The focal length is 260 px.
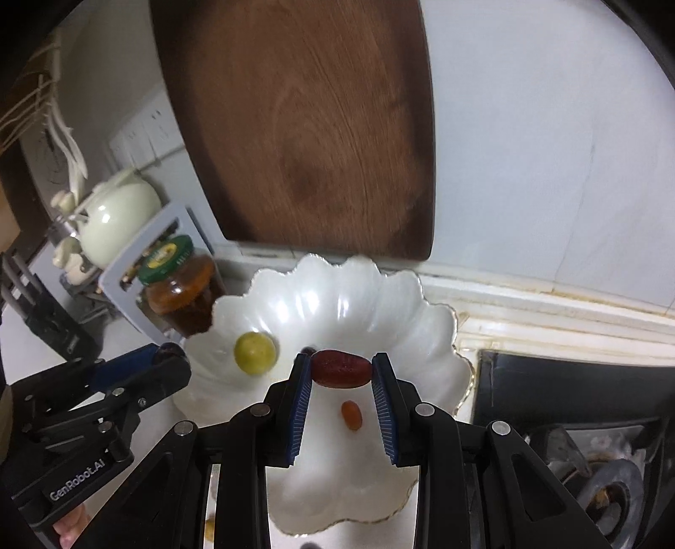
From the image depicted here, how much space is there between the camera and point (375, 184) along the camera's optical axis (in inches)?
7.90

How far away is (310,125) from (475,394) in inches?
11.64

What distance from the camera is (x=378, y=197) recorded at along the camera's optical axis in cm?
20.9

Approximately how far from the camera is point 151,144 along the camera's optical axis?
0.269 m

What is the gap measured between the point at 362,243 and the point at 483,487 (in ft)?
0.744

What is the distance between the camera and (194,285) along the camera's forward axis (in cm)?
26.4

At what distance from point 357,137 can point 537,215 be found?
0.587 feet

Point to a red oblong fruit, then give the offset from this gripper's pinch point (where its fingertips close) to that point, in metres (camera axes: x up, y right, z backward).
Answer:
(342, 370), offset (-0.001, 0.000, 0.011)

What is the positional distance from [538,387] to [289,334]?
0.299 m

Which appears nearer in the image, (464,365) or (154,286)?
(464,365)

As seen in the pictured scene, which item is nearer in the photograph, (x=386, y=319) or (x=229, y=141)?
(x=229, y=141)

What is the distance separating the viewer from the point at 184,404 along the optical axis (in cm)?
21.1

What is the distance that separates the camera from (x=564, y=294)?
0.227 m

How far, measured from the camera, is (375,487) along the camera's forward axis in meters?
0.161

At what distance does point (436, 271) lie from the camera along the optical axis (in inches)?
11.33

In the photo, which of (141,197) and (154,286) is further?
(141,197)

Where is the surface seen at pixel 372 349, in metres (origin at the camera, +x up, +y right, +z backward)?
(-0.066, 0.035, -0.283)

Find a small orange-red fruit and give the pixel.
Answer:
[351, 415]

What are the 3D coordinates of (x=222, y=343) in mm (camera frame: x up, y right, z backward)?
(-63, -140, -281)
